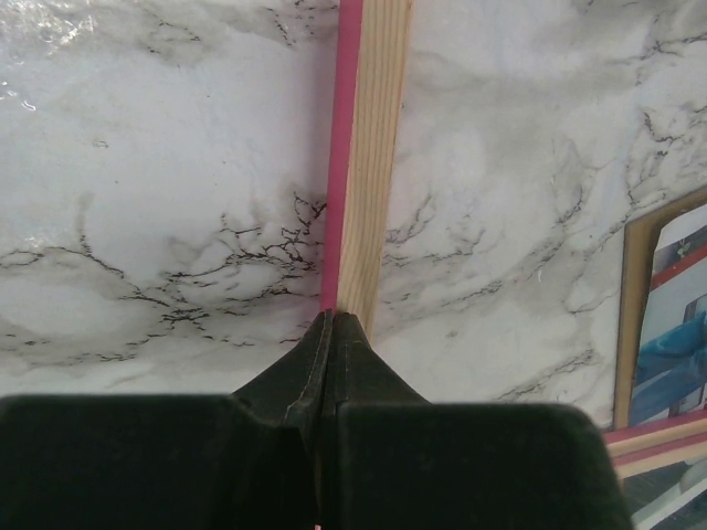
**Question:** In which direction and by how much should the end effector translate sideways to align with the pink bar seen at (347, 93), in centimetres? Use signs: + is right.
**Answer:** 0.4

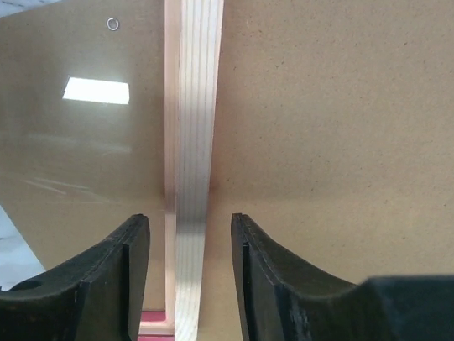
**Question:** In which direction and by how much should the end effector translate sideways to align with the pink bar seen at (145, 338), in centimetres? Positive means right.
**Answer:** -3.2

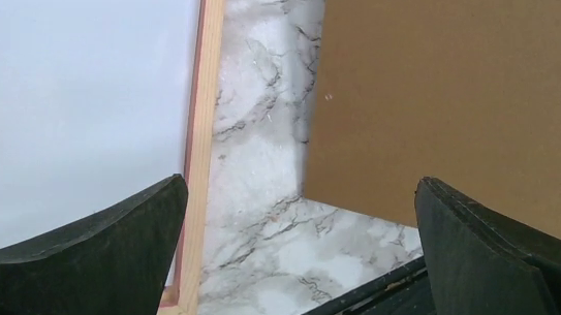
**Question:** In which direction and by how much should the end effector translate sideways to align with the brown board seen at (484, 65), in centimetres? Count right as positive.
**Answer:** 11.2

